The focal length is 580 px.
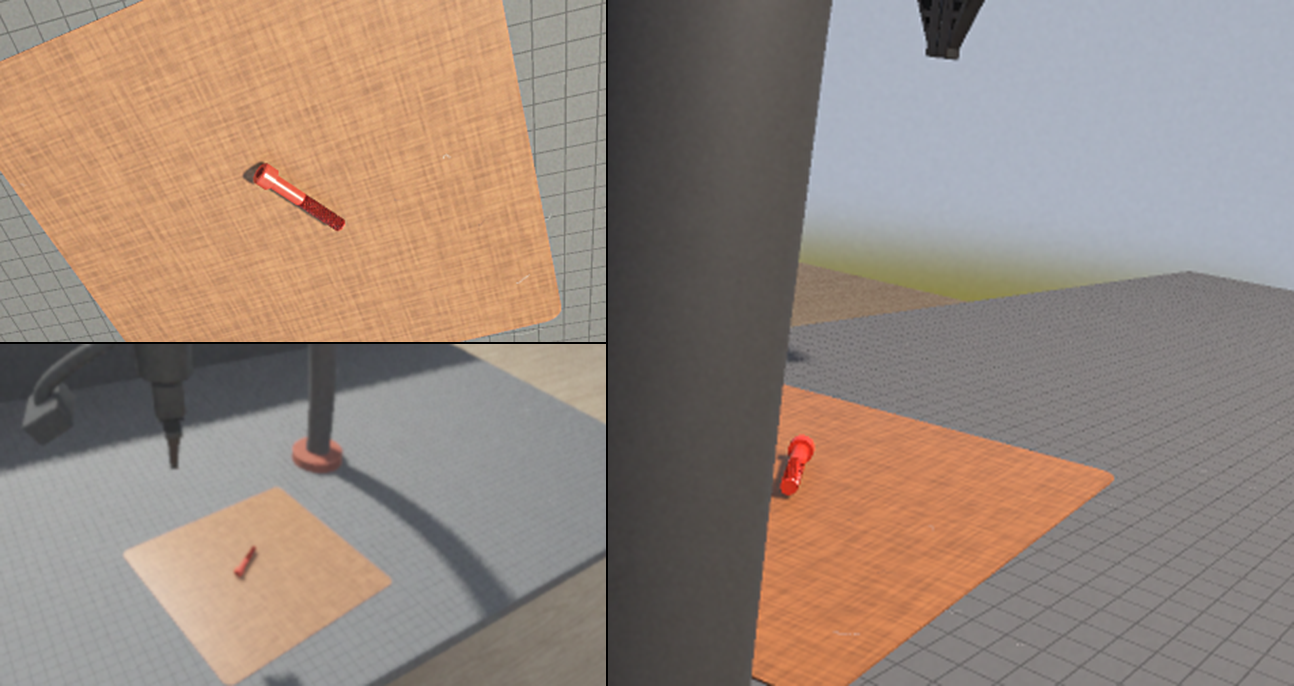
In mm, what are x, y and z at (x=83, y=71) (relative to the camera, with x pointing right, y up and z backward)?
(-107, 48, -268)

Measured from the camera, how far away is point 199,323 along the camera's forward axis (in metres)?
0.369

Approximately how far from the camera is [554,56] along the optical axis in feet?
0.942

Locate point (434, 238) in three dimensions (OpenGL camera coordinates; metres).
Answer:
(0.071, -0.037, -0.342)

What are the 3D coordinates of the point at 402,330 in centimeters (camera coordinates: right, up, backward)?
(6.0, -9.9, -38.3)

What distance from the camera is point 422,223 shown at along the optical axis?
1.101 ft

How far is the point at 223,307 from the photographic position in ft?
1.188

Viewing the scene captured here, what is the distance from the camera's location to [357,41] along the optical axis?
0.272 meters

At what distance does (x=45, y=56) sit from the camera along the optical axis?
0.262m

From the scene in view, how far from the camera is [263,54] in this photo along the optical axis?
27.1 centimetres

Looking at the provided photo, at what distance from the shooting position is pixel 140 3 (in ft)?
0.828

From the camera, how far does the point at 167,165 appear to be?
0.988 ft
